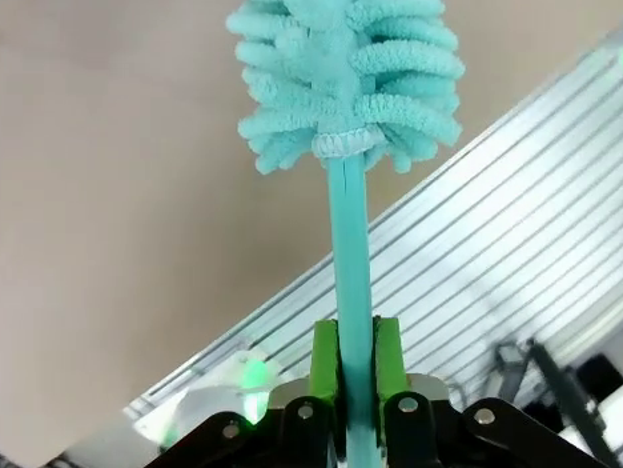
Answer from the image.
What is the distance between the camera and the thin teal handle at (353, 240)?
(A) 6 cm (B) 13 cm

B

Roughly how much farther back than the surface at (152, 48) is the surface at (274, 307)?
(A) 13 cm (B) 28 cm (C) 6 cm

B

Where along the depth axis is the surface at (188, 111), counting from the camera?
(A) 3 cm (B) 16 cm (C) 34 cm (D) 7 cm

C

